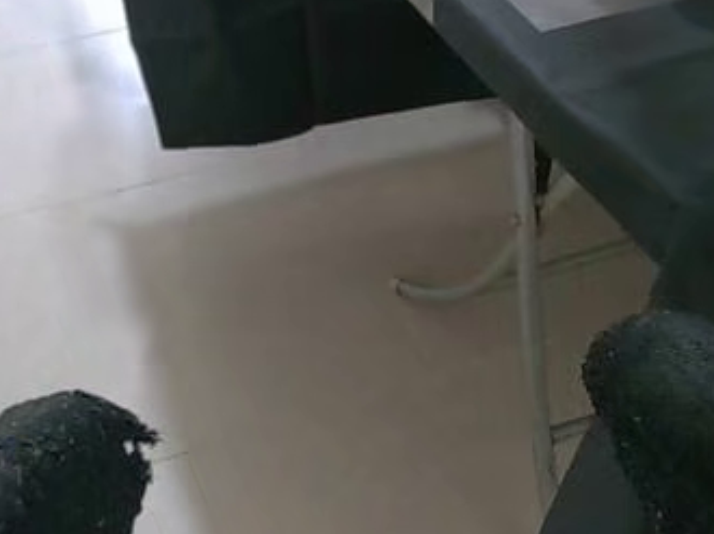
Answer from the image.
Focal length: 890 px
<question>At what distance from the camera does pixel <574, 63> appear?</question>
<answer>About 29.0 centimetres</answer>
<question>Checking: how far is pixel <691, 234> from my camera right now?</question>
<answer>About 24.3 centimetres</answer>
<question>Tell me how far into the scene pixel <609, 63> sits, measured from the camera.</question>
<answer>About 28.8 centimetres</answer>
